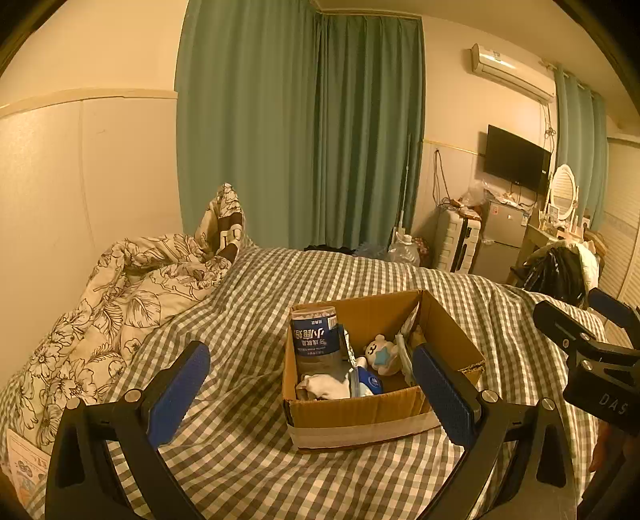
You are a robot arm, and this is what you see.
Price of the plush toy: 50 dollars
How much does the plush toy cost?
The plush toy costs 50 dollars.

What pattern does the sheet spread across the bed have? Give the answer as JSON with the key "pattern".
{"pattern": "checked"}

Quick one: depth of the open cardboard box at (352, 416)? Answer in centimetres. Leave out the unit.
20.2

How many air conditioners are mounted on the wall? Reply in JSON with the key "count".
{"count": 1}

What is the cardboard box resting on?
The cardboard box is resting on the bed.

